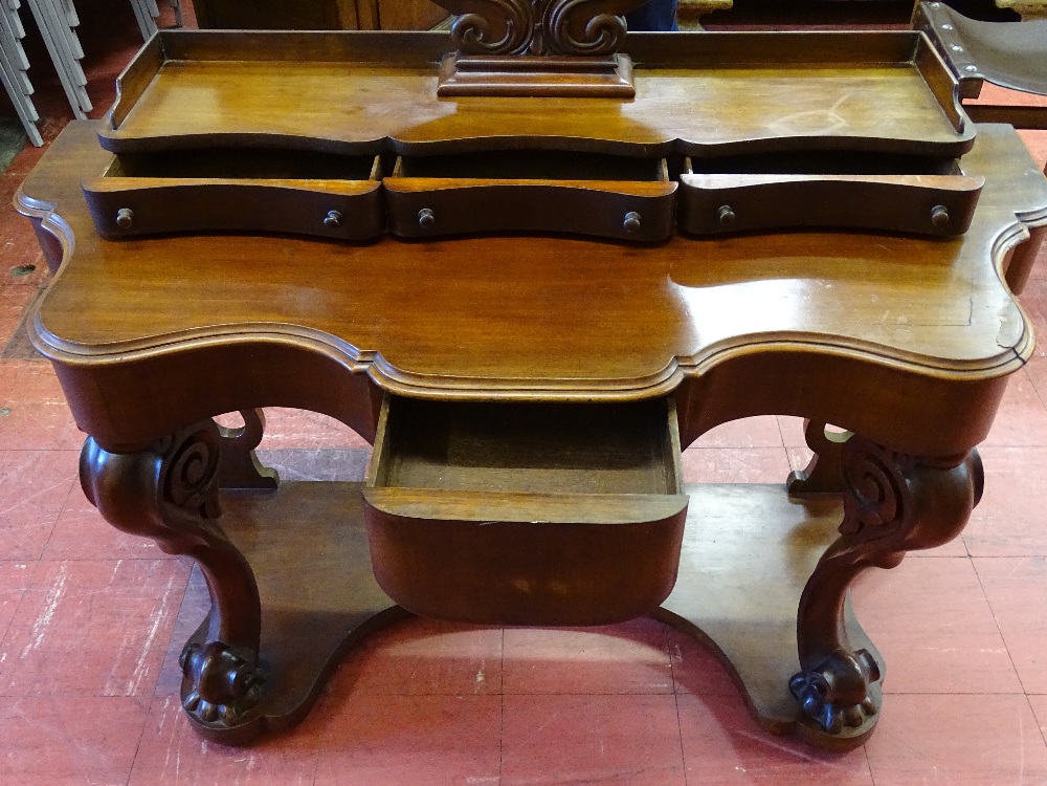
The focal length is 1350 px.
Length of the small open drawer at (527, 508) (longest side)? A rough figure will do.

0.4 m

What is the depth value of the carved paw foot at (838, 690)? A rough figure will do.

2.0 m

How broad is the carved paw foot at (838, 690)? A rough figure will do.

0.1 m

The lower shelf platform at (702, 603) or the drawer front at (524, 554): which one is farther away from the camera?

The lower shelf platform

